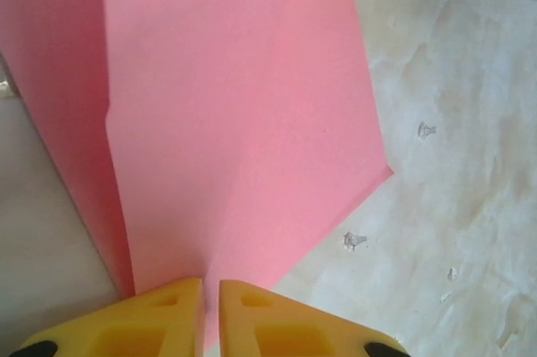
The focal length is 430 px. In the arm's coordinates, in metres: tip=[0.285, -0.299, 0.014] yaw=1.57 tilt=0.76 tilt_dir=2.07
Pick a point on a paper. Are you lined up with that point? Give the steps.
Paper: at (224, 57)
Spot straight below the gripper: (199, 293)
Error right in the image ~ 0.006 m
Error up in the image ~ 0.053 m
Image right, in the arm's axes = (cos(yaw), sin(yaw)) = (cos(1.57), sin(1.57)) = (0.001, 1.000)
Image up, in the arm's axes = (-sin(yaw), cos(yaw)) = (-1.000, 0.001)
Move = error right * image right + error up * image up = 0.006 * (0.001, 1.000) + 0.053 * (-1.000, 0.001) = (-0.053, 0.006) m
Goal = tip + move = (0.285, -0.299) + (-0.053, 0.006) = (0.232, -0.293) m
Length of the move = sqrt((-0.053)**2 + 0.006**2) = 0.053 m
Lined up (within 0.02 m)? 0.053 >= 0.02, so no
